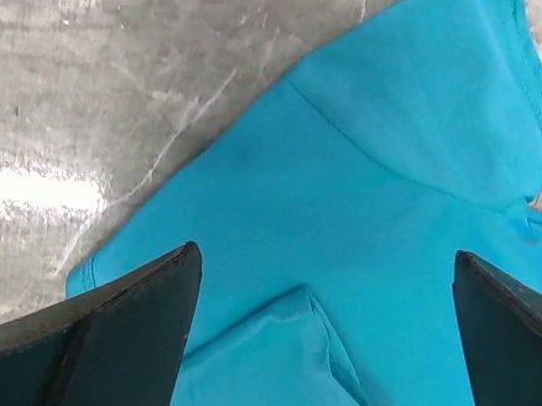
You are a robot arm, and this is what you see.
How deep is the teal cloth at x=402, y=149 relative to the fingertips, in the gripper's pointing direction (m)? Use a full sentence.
The remaining forward travel before the fingers are even with the teal cloth at x=402, y=149 is 0.115 m.
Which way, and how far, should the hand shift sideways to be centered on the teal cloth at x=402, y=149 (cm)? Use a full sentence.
The horizontal offset in the image from the tool tip to the teal cloth at x=402, y=149 is 3.7 cm to the right.
